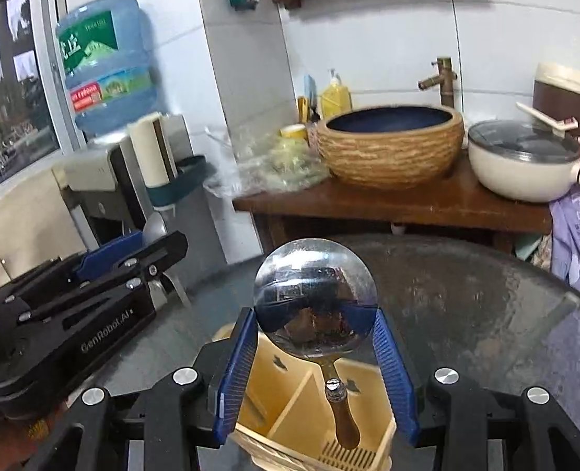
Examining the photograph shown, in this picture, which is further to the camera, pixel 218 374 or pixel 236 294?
pixel 236 294

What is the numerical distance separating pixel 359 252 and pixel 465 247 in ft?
0.624

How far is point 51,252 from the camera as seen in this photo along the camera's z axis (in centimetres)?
83.1

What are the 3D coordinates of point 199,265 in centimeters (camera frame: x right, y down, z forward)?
(-29.7, 9.8, 102.3)

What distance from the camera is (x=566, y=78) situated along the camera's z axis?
19.48 inches

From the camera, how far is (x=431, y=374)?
0.074 m

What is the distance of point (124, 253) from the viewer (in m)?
0.194

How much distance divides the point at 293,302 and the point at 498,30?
40.96 inches

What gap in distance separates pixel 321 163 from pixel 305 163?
0.041m

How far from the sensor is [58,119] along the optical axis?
81.8 cm

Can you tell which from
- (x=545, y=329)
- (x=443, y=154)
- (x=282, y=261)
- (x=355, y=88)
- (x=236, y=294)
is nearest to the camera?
(x=282, y=261)

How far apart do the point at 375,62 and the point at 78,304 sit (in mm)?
1057

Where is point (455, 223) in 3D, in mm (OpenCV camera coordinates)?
(341, -25, 605)

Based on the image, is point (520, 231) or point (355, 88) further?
point (355, 88)

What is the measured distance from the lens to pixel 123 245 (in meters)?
0.193

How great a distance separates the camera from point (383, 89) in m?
0.950

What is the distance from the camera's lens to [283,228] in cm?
87.4

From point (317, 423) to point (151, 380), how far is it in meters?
0.274

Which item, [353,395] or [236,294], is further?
[236,294]

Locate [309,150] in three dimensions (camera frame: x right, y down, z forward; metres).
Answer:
(0.053, -0.237, 0.877)

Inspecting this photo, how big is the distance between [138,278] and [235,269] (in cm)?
46.4

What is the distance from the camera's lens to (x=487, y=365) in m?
0.303

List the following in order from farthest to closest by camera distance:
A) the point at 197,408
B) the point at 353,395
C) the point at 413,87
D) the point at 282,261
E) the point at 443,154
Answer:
the point at 413,87, the point at 443,154, the point at 353,395, the point at 282,261, the point at 197,408
